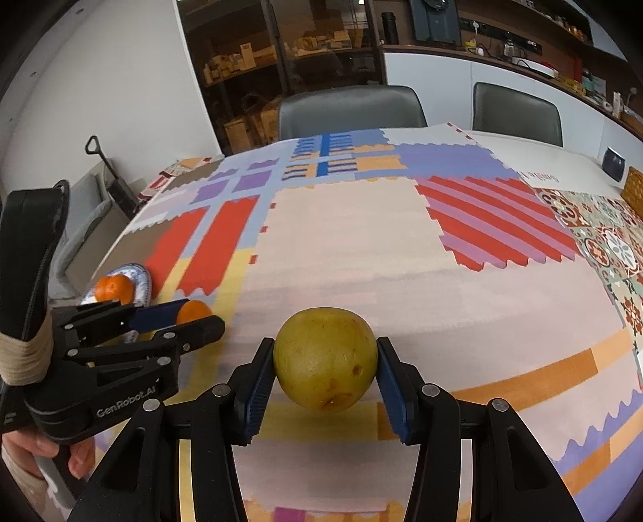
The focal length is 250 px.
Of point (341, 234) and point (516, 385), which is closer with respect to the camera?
point (516, 385)

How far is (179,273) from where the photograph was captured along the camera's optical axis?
25.3 centimetres

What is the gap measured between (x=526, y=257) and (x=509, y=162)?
0.272 meters

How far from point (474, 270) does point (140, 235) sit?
497 mm

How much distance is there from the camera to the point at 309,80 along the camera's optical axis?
35.97 inches

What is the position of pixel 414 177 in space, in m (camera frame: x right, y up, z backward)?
(0.123, 0.137, -0.308)

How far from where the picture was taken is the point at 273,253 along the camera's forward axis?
0.245 metres

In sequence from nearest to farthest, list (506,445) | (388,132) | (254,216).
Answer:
(506,445), (254,216), (388,132)

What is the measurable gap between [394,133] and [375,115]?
0.104 metres

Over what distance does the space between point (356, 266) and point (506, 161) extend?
38.5 centimetres

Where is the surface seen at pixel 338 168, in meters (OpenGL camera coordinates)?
(0.020, 0.169, -0.360)

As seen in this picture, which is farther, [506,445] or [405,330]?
[405,330]

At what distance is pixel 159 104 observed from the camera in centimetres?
103.8

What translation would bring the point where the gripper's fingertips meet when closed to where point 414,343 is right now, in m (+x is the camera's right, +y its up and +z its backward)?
(0.060, -0.009, -0.029)

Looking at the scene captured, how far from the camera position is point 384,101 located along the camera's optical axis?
490 mm

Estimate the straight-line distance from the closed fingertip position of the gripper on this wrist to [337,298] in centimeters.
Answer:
6.9

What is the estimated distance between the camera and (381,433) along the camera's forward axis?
4.83 inches

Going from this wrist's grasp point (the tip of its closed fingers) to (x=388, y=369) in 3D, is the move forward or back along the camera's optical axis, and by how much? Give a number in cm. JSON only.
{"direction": "back", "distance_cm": 4.3}

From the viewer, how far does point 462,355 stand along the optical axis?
0.473ft

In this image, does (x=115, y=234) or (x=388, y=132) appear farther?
(x=115, y=234)

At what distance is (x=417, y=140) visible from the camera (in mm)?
416

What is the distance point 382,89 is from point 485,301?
588 millimetres

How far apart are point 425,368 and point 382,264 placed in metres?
0.098

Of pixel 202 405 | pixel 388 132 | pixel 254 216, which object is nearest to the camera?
pixel 202 405

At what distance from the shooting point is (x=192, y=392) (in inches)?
6.11

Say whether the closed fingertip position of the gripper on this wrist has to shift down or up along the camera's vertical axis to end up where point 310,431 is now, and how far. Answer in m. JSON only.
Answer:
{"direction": "down", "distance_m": 0.058}

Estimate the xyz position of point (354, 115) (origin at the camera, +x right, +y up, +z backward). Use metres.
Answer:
(0.070, 0.394, -0.509)
